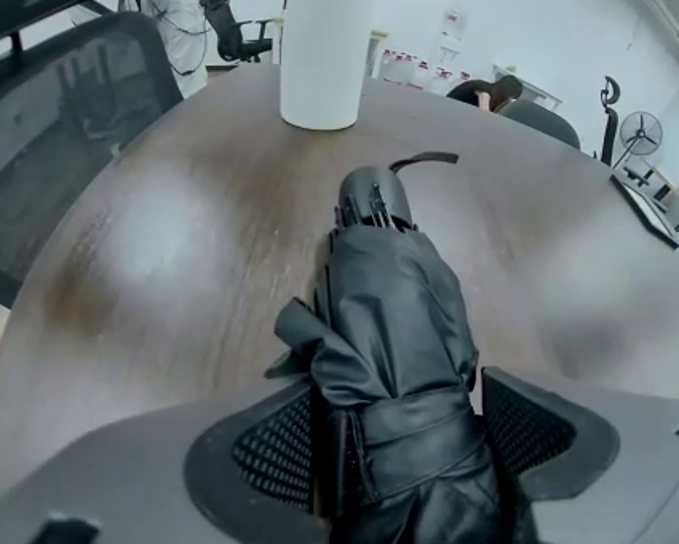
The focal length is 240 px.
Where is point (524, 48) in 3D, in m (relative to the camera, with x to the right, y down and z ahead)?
(1.982, -2.636, 1.601)

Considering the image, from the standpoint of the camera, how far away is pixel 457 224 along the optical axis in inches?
6.99

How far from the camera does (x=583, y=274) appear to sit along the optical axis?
156mm

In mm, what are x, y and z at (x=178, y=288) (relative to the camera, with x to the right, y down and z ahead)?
(-93, 10, 134)

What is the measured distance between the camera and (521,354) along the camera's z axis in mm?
119

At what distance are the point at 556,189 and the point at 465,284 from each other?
0.264 meters

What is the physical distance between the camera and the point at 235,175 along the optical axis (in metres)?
0.190

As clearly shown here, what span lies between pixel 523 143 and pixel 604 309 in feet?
1.130

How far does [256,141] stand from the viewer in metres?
0.221

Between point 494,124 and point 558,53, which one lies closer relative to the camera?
point 494,124

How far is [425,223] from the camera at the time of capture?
0.176 m

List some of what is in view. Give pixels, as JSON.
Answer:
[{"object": "umbrella", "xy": [390, 301]}]

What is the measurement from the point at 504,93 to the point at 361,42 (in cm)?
163.8

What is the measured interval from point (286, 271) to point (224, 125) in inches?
8.10

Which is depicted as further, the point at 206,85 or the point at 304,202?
the point at 206,85

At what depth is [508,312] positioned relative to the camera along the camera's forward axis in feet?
0.441

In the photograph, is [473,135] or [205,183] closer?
[205,183]

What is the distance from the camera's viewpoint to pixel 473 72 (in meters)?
1.992
